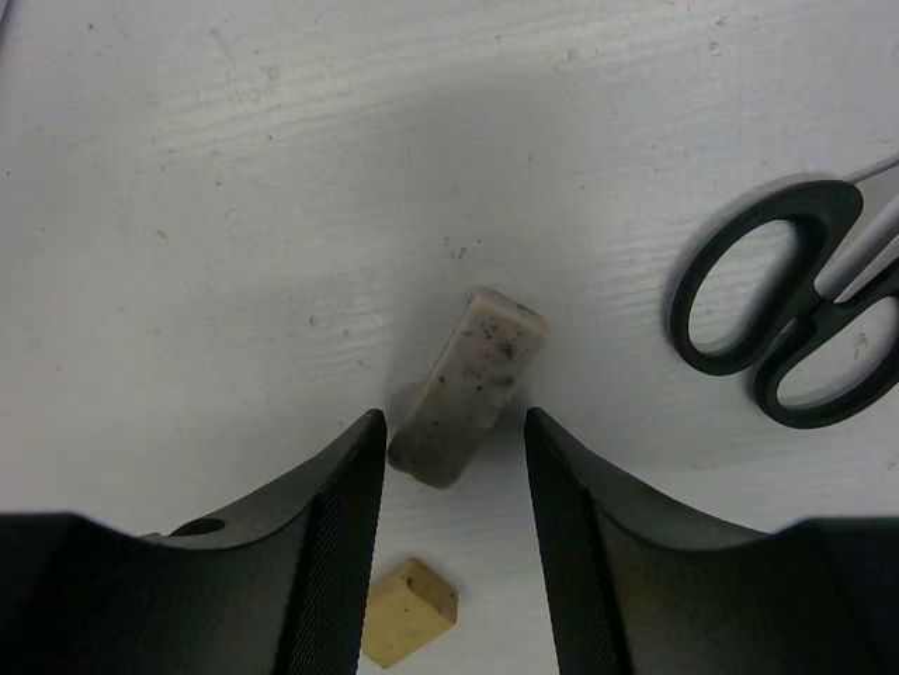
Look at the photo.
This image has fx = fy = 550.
open gripper how much for the speckled white eraser near (x=497, y=338)?
Answer: 0.019 meters.
Does the beige eraser near (x=413, y=605) or the scissors near (x=822, y=210) sit farther from the camera?
(A) the scissors
(B) the beige eraser
Answer: B
